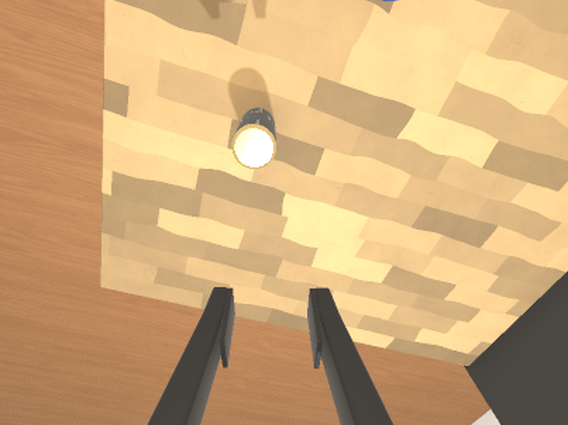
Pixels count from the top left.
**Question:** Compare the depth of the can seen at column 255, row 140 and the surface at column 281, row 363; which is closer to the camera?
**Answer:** the can seen at column 255, row 140

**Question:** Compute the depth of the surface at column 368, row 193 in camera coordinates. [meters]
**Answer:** 0.529 meters

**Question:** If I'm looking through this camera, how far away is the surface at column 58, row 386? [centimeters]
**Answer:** 174.6 centimeters

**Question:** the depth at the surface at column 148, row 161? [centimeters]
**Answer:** 48.4 centimeters

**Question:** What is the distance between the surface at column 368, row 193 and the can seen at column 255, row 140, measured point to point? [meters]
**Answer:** 0.264 meters

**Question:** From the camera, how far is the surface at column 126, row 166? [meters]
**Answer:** 0.487 meters

